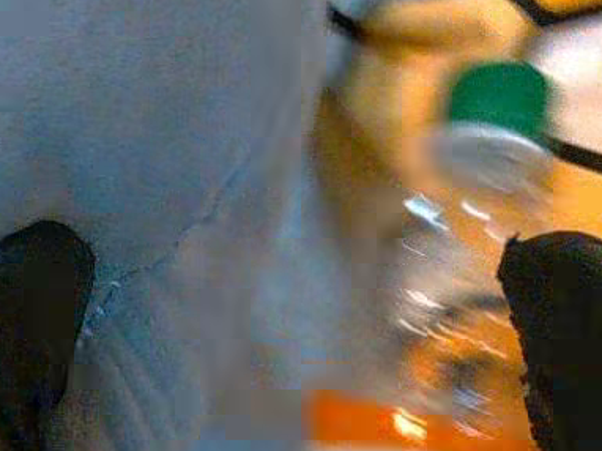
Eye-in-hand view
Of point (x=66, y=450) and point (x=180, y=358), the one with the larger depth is point (x=180, y=358).
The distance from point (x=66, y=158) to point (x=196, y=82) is 0.027 m.
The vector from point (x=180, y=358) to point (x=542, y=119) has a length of 0.101 m.
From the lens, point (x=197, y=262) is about 0.123 m away.
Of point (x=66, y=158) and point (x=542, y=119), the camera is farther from point (x=542, y=119).
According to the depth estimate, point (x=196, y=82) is 0.105 m from the camera.
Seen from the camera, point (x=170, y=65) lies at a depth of 0.099 m.
